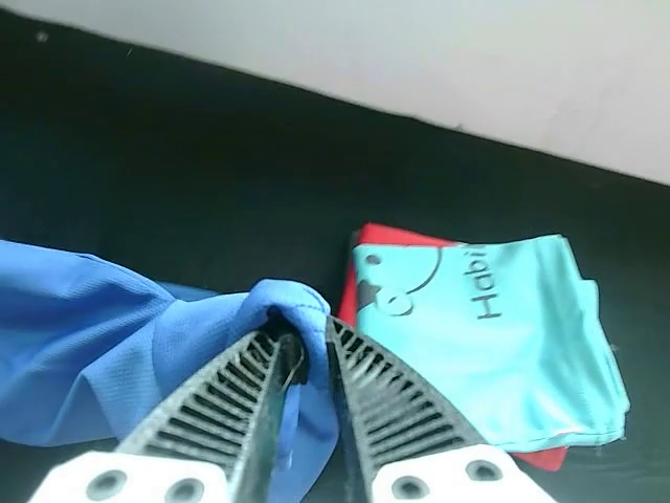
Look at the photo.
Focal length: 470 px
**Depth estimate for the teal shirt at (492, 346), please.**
315 millimeters.

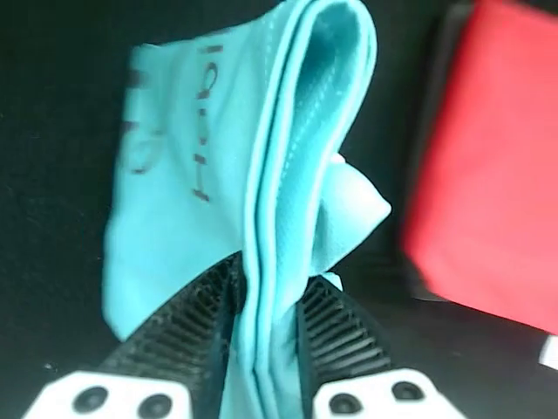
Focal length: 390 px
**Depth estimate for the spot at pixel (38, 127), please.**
223 millimeters.

